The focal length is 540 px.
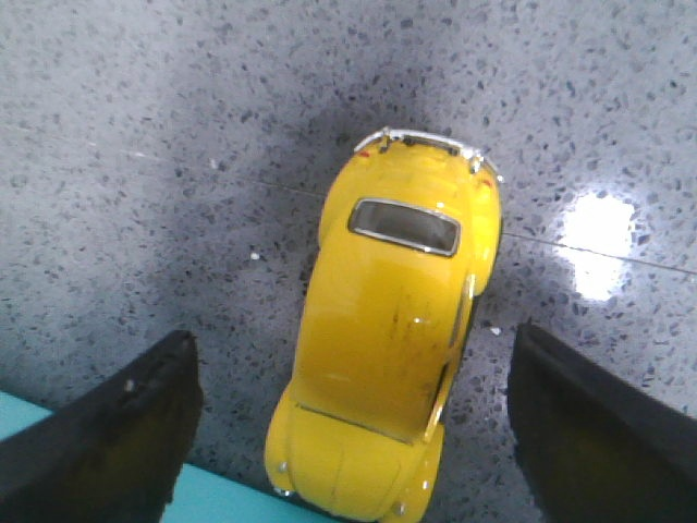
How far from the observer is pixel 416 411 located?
120 millimetres

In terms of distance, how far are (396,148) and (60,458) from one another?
9.8 centimetres

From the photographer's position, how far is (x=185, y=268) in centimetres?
16.8

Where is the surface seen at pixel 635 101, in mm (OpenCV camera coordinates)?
(74, -36, 140)

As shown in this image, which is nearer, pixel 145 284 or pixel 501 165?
pixel 501 165

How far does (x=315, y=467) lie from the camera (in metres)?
0.14

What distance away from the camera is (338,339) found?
120mm

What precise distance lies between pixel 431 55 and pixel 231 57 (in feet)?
0.19

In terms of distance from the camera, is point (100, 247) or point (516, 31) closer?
point (516, 31)

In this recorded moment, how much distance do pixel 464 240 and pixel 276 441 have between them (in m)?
0.07

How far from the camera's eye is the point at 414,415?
121 millimetres

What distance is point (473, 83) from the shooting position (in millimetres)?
147

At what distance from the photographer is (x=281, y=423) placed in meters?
0.14

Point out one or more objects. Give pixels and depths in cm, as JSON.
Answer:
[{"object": "grey speckled stone tabletop", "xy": [164, 163], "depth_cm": 16.6}, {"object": "light turquoise-blue rectangular box", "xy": [219, 505], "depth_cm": 15.6}]

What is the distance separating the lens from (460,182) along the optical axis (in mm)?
130

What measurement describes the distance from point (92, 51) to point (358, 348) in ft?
0.41

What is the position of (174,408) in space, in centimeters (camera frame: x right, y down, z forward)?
(-3.3, 3.2, 10.2)
